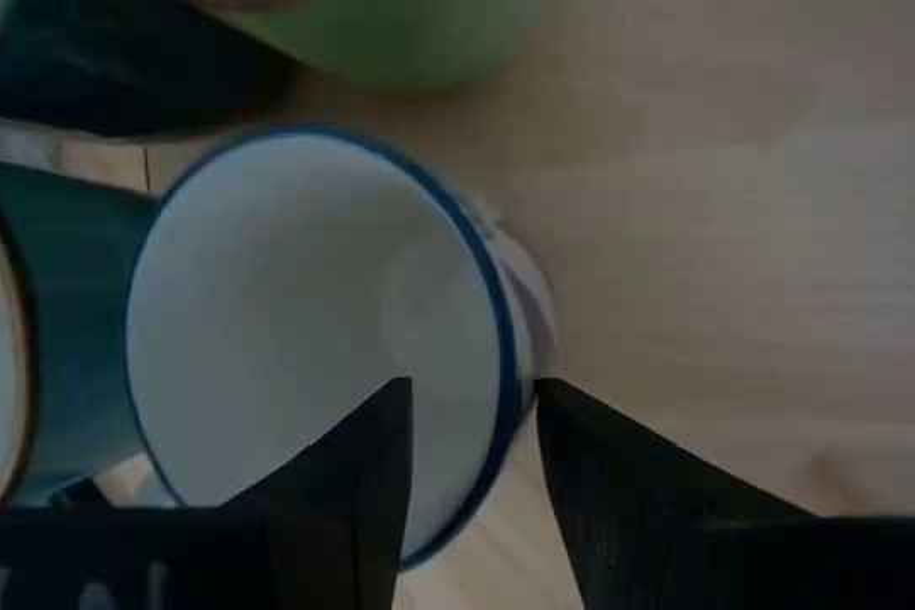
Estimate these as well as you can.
From the fingertips, the distance to the mug at 16,238 comes to 10.8 cm.
